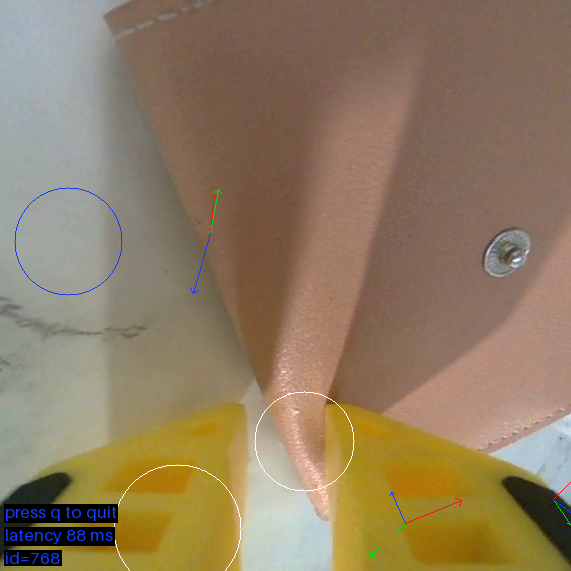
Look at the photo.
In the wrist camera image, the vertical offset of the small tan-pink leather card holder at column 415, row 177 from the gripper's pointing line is 5cm up.
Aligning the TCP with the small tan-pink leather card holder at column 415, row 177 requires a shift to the right.
